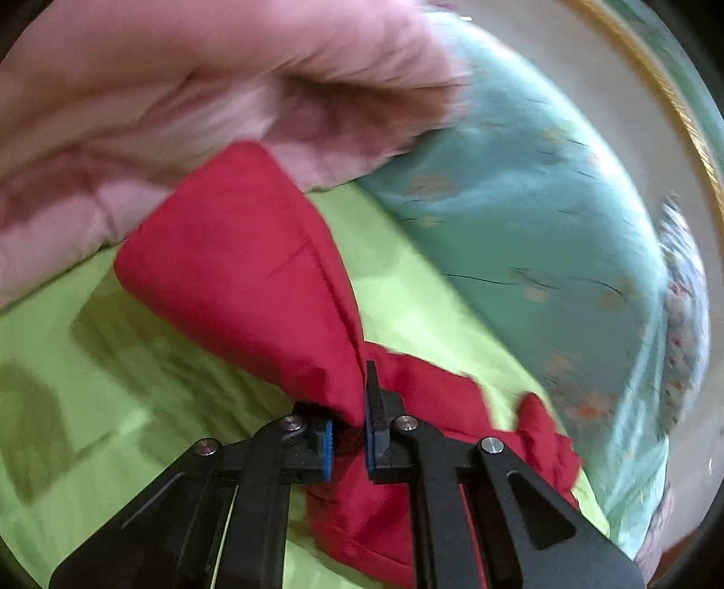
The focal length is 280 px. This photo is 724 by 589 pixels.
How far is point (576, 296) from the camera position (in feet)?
0.938

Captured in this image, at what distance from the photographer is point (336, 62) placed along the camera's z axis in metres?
0.129

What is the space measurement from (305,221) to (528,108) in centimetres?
32.1

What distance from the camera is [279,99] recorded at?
17.8 cm

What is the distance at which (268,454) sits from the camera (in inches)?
2.48

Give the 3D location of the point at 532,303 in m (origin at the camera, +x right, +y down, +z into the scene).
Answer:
(0.248, 0.010, 0.320)

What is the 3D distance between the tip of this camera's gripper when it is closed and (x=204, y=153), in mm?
146

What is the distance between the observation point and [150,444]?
0.105m

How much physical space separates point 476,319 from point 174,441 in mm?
366

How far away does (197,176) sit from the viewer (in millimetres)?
94

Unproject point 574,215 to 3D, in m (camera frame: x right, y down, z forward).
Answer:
(0.276, -0.099, 0.249)

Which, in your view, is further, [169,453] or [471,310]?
[471,310]

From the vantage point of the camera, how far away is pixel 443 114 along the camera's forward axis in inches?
9.54

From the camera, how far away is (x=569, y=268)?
0.909ft

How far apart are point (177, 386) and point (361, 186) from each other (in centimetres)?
31.0

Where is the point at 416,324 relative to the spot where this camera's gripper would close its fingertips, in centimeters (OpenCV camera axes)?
(7.2, -0.5, 16.1)

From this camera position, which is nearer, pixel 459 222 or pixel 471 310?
pixel 459 222

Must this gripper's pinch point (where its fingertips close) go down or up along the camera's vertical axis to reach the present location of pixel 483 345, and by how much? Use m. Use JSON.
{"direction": "down", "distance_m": 0.031}

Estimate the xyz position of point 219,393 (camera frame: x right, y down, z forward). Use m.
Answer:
(-0.078, 0.058, 0.149)

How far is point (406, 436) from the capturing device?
0.233 ft

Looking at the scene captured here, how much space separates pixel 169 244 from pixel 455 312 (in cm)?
32.6

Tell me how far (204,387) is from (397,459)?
12.7cm

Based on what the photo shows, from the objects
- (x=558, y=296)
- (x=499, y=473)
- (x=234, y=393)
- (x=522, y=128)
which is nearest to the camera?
(x=499, y=473)

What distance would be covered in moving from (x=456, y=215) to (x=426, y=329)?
143mm

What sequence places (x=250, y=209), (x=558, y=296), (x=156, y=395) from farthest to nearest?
1. (x=558, y=296)
2. (x=156, y=395)
3. (x=250, y=209)

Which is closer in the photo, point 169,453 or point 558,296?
point 169,453

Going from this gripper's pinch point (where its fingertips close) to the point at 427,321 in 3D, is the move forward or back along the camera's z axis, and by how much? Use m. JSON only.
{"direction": "forward", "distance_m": 0.173}
